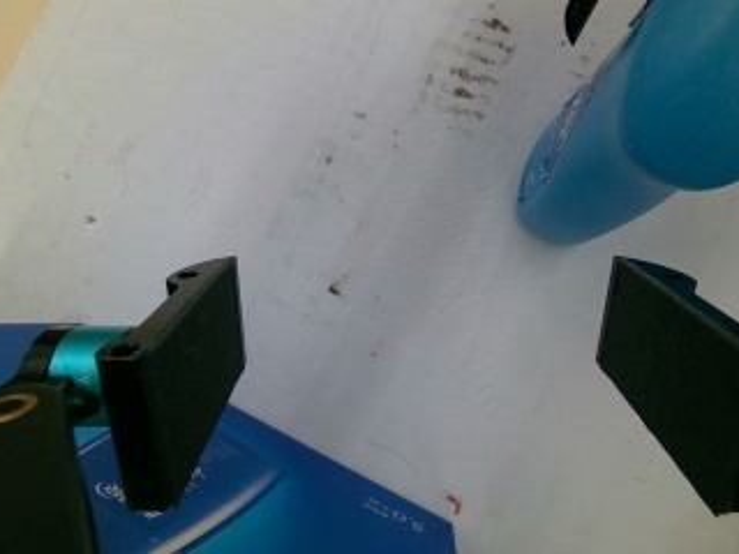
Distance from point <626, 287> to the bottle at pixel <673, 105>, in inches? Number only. 2.3
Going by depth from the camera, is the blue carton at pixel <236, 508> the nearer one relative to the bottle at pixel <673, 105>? No
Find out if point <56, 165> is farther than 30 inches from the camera No
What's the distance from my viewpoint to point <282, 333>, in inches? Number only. 11.4
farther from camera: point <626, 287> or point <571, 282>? point <571, 282>
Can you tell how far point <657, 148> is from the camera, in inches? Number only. 5.3
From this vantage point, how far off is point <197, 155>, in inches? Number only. 11.9
